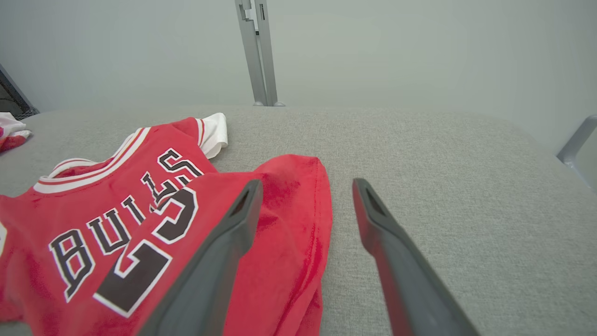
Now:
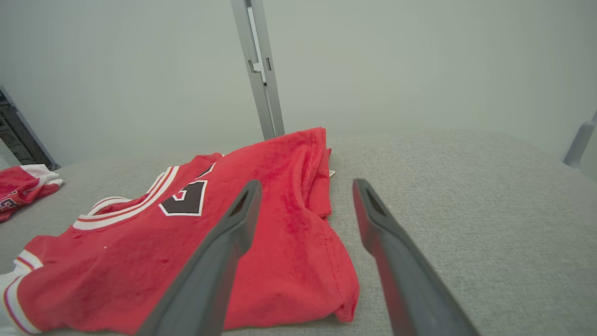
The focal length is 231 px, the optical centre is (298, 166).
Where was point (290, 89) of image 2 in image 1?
[285, 44]
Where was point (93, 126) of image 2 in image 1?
[69, 69]
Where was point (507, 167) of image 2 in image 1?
[502, 162]
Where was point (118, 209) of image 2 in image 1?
[80, 173]
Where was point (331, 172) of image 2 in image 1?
[314, 150]
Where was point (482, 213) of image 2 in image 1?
[464, 213]
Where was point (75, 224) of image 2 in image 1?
[36, 186]
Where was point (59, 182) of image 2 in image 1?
[26, 134]
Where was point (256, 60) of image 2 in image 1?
[249, 6]
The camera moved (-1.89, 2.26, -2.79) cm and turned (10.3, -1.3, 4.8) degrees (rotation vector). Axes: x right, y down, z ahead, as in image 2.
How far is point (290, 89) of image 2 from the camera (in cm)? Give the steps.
Same point in image 1: (285, 44)
Lens distortion: small
Without the rotation = (285, 44) rotated by (-10.3, 1.3, -4.8) degrees = (283, 94)
Shift in x = 283 - 290 = -7 px, too small to triangulate
Estimated depth ~ 69.7 cm
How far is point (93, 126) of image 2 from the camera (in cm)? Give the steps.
Same point in image 1: (69, 69)
Lens distortion: too large to triangulate
Estimated depth ~ 84.5 cm
